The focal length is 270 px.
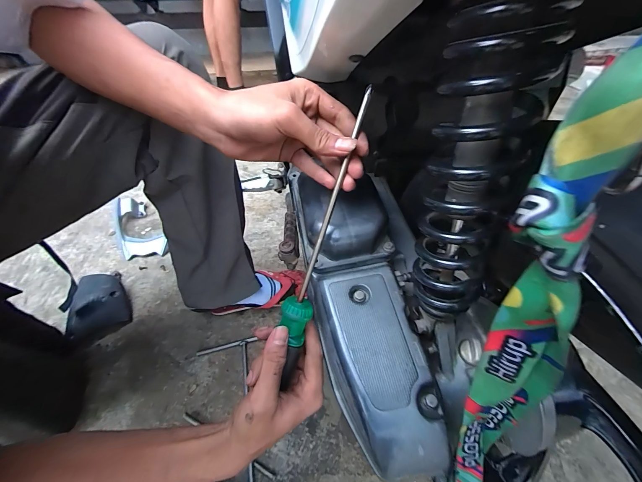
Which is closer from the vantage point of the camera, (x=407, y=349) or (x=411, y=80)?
(x=407, y=349)

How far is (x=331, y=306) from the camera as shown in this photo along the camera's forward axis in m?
0.250

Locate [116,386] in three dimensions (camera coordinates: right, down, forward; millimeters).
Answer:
(-409, 290, 547)

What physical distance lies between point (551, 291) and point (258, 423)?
236mm

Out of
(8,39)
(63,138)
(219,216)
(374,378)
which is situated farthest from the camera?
(219,216)

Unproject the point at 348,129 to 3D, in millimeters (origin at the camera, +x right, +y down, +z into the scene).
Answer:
(25, -100, 245)

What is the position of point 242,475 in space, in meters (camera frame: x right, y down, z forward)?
(-0.126, 0.376, 0.439)

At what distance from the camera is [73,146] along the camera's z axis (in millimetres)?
321

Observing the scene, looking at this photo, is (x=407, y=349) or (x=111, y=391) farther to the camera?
(x=111, y=391)

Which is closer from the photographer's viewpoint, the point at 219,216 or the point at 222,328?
the point at 219,216

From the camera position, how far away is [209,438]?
0.259 m

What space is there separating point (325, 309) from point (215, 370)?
0.433 m

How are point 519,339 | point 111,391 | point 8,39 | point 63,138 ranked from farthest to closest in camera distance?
point 111,391 → point 63,138 → point 8,39 → point 519,339

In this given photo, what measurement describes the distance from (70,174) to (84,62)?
0.148 m

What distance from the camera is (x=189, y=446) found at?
0.255 meters

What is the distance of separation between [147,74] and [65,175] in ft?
0.660

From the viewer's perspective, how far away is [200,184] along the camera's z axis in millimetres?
423

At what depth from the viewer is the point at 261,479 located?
0.435 metres

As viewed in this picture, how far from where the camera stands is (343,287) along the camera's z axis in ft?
0.850

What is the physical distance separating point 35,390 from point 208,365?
306 mm

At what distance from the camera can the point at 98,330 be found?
617mm

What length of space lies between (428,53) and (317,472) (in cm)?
57.8

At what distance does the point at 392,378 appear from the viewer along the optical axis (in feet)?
0.697
